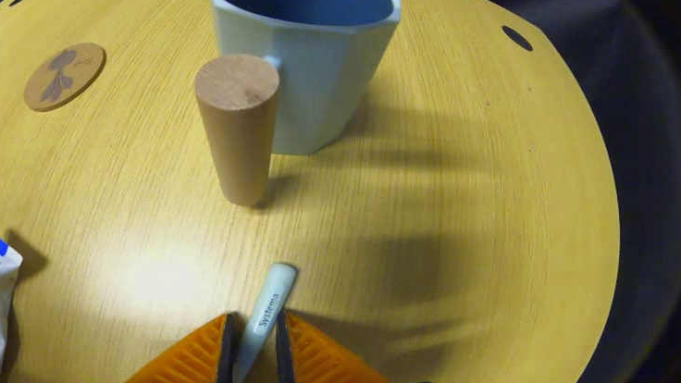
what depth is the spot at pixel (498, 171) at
The spot at pixel (498, 171) has a depth from the camera of 21.0 cm.
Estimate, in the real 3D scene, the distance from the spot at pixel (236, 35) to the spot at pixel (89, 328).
The straight-line distance between the spot at pixel (236, 35) and the spot at pixel (89, 328) is 18.2 cm.
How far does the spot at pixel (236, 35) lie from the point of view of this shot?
Relative to the camera, the spot at pixel (236, 35) sits at a depth of 8.8 cm.
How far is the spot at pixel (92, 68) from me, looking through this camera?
The camera is separated from the spot at pixel (92, 68) by 15.2 cm.
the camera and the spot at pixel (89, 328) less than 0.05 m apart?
No
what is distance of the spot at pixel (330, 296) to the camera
Relative to the camera, the spot at pixel (330, 296) sits at a depth of 14.8 cm.
